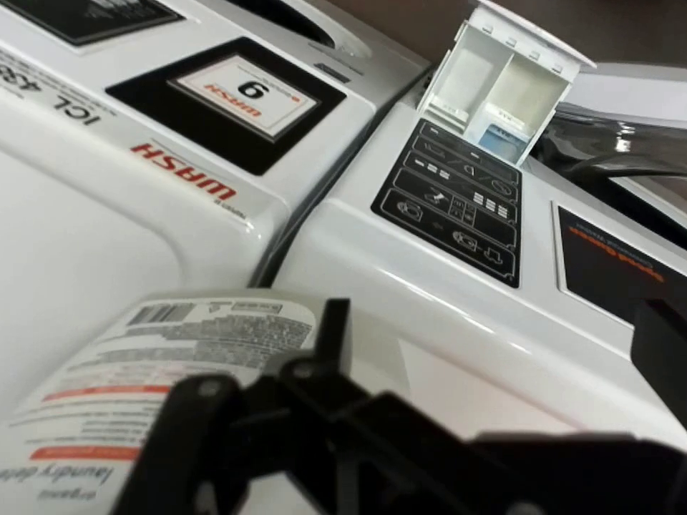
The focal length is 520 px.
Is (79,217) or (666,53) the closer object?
(79,217)

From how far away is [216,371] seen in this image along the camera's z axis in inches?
9.11

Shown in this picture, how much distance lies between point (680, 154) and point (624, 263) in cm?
36.3

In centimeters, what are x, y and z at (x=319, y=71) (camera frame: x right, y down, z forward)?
(-2.2, -17.9, 51.2)

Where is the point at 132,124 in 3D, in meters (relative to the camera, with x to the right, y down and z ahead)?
(-0.123, -0.078, 0.322)

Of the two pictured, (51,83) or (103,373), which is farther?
(51,83)

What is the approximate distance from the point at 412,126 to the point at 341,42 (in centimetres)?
50.0

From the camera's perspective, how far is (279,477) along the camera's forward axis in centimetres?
20.0

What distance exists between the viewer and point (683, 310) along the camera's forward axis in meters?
0.409

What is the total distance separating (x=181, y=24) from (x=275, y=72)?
87 millimetres

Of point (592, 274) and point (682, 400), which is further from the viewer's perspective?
point (592, 274)

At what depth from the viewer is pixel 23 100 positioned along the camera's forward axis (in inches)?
11.86

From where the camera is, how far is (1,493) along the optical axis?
0.604ft

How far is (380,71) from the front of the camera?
0.676 metres

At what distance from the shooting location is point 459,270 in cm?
32.1

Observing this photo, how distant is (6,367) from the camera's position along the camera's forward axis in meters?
0.368

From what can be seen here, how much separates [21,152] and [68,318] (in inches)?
4.11

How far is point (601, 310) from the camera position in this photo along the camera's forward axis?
35.3 centimetres

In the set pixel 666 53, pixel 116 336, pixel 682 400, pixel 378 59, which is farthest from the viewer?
pixel 666 53

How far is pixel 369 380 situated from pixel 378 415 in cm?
16.6

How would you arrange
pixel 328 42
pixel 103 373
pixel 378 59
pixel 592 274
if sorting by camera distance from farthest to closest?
pixel 328 42 → pixel 378 59 → pixel 592 274 → pixel 103 373

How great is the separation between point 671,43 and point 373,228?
123.4 cm

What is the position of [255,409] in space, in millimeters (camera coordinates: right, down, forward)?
(-18, 32, 113)
